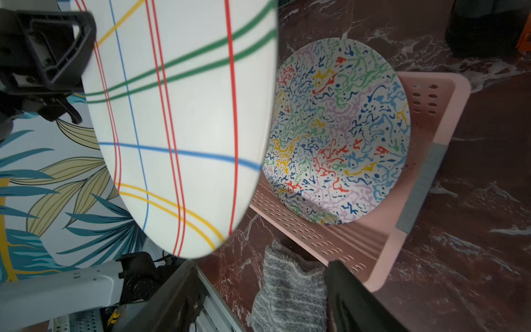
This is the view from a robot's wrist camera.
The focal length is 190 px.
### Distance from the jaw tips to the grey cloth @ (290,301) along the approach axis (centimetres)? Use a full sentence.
Looking down the gripper's axis, the fingertips are behind the grey cloth @ (290,301) by 9.5 cm.

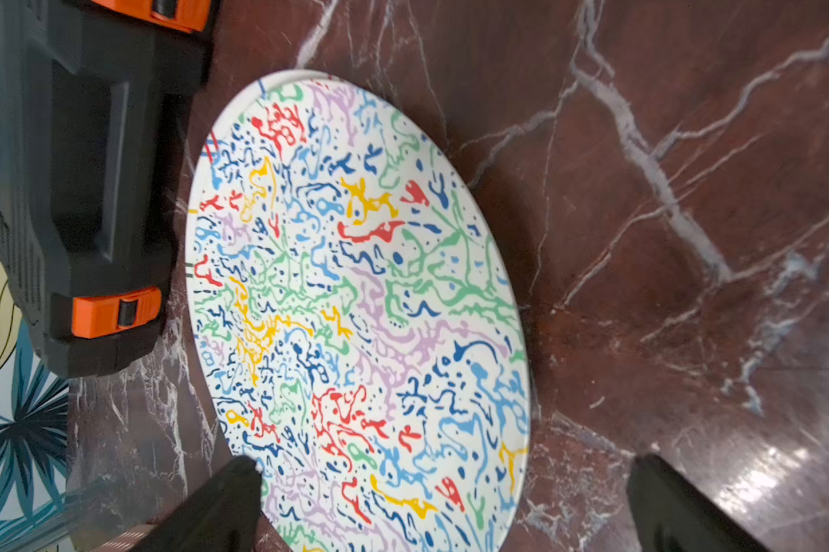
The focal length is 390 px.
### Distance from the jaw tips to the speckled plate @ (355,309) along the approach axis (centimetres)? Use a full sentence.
Looking down the gripper's axis, the fingertips are behind the speckled plate @ (355,309) by 10.2 cm.

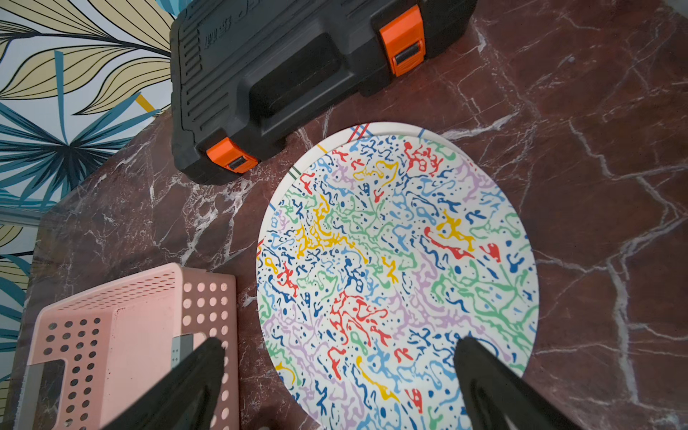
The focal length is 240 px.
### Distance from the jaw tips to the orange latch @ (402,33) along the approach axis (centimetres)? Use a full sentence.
Looking down the gripper's axis, the fingertips are behind the orange latch @ (402,33) by 20.4 cm.

